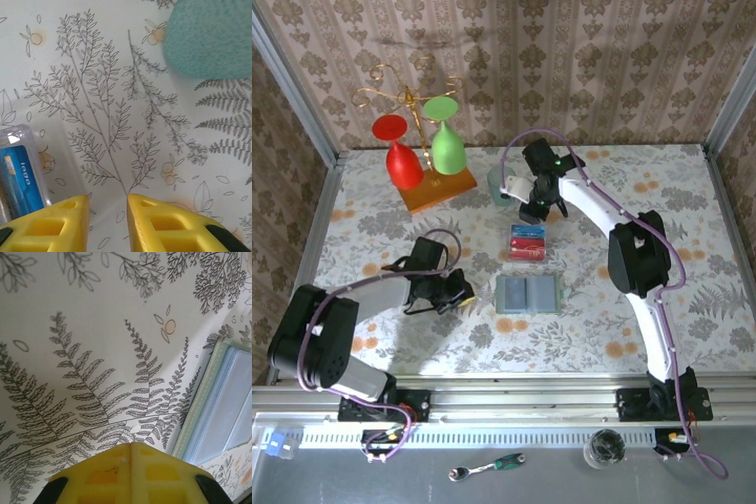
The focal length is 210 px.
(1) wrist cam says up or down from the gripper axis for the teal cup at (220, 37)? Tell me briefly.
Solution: Direction: up.
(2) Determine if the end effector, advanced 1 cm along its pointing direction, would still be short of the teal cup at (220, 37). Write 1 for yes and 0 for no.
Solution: 1
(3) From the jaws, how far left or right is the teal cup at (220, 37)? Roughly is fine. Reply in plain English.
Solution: 5 cm right to line up with the teal cup at (220, 37).
